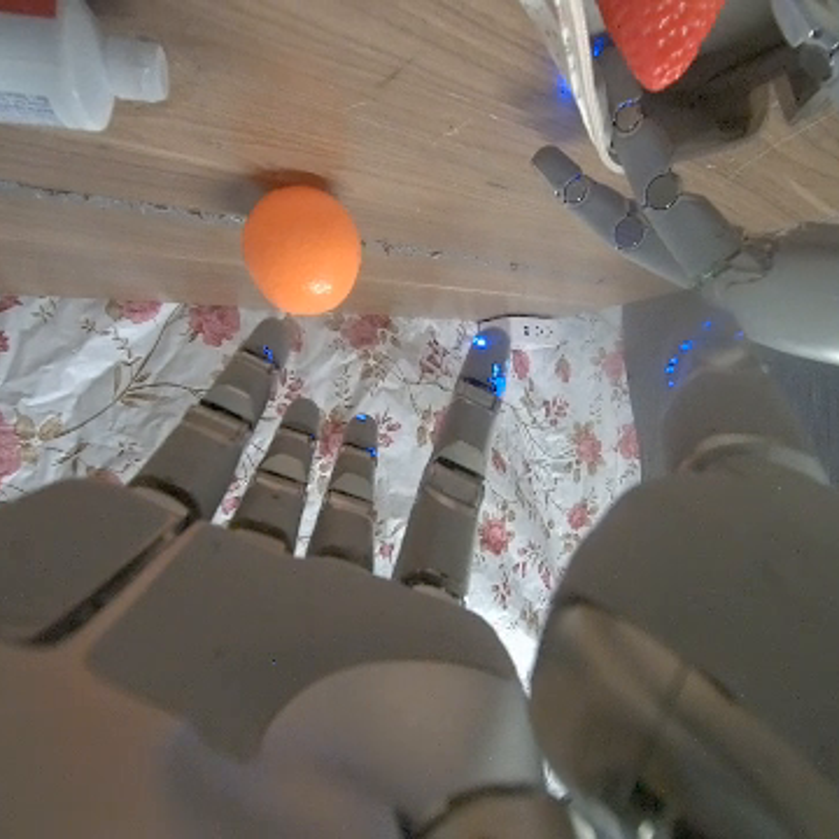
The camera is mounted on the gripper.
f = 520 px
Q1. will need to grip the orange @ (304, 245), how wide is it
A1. Just about 70 mm.

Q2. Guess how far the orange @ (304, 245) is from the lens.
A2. Around 303 mm.

